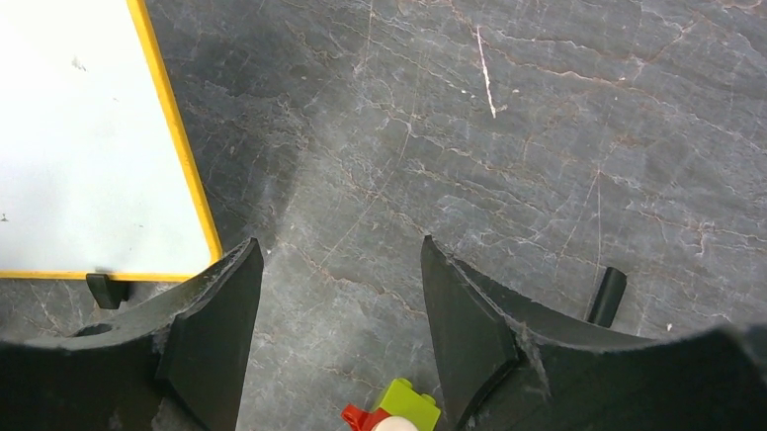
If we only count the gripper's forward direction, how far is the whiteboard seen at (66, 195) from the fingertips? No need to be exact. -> Estimated 86 mm.
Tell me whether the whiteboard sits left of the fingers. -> Yep.
